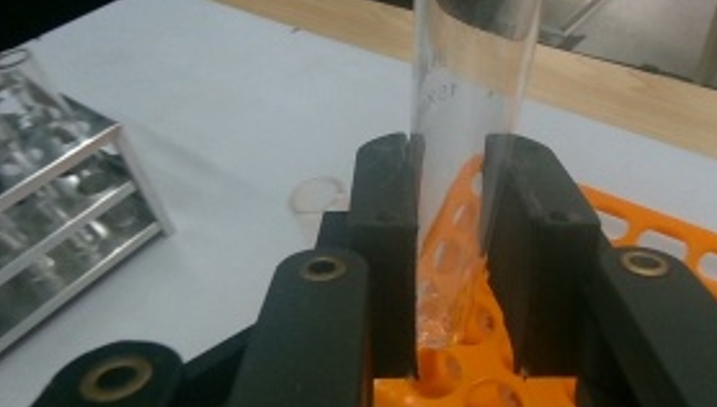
- Does pixel (x=700, y=68) lie farther from the camera than pixel (x=127, y=14)? Return a boolean.
- true
- Does pixel (x=697, y=230) lie farther from the camera than pixel (x=486, y=189)? Return a boolean.
- true
- Does pixel (x=99, y=27) lie farther from the camera than pixel (x=107, y=356)? Return a boolean.
- true
- How far off is pixel (x=609, y=186) from whoever took this picture?
- 293 mm
